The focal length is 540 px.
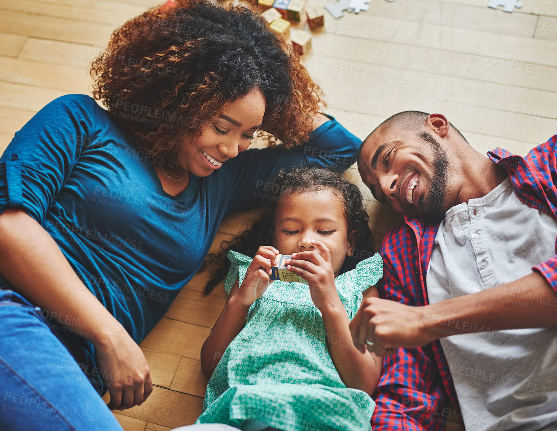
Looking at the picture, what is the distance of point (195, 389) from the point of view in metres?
1.94

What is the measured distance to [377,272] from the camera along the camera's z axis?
193 centimetres

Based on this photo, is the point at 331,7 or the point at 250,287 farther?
the point at 331,7

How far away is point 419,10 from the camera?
283 centimetres

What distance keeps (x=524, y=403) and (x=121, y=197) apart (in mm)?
1342

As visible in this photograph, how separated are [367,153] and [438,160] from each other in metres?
0.28

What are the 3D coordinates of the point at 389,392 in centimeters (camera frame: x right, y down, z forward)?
(36, 57, 173)

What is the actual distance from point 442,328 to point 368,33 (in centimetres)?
179

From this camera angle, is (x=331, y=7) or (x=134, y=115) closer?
(x=134, y=115)

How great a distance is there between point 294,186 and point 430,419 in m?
0.91

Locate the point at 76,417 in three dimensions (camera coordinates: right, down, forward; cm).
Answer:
(-51, 51, 137)

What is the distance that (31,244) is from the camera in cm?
148

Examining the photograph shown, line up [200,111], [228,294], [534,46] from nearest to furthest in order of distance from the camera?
[200,111]
[228,294]
[534,46]

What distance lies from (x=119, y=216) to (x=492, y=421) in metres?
1.29

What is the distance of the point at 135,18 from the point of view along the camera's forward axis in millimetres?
1927

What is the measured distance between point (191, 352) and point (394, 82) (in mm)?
1575

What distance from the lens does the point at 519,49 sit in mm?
2648

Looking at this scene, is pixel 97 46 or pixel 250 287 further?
pixel 97 46

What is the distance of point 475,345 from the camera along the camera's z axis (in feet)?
5.51

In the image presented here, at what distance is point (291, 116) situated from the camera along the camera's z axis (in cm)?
203

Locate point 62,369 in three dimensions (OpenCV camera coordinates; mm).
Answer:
(-571, 406, 1433)

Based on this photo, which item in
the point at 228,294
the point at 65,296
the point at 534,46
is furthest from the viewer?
the point at 534,46

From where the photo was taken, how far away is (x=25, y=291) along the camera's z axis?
1.50m
